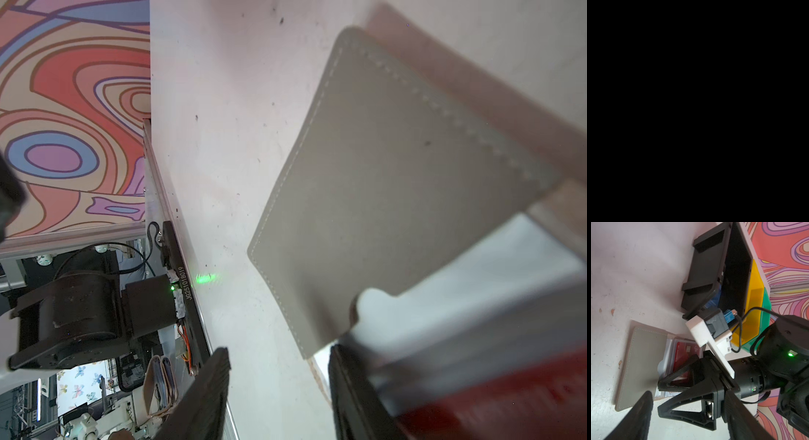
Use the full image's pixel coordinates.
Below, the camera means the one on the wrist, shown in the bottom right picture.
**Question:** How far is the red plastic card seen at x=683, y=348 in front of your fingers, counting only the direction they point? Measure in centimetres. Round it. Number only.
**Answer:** 13

